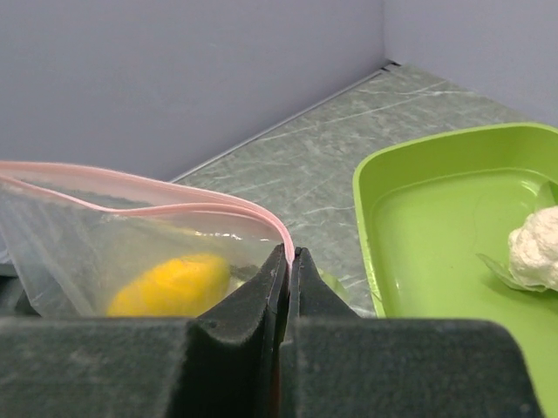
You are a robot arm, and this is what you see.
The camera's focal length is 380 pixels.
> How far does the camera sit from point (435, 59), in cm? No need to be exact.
I'd estimate 72 cm.
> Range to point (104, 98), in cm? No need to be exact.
Looks like 64 cm.
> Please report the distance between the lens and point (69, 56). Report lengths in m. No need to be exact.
About 0.58 m.
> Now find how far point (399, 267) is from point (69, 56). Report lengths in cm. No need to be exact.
About 56 cm, straight-line.
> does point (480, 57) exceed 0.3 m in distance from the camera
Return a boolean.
True
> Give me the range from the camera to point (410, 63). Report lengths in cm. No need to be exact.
79 cm.
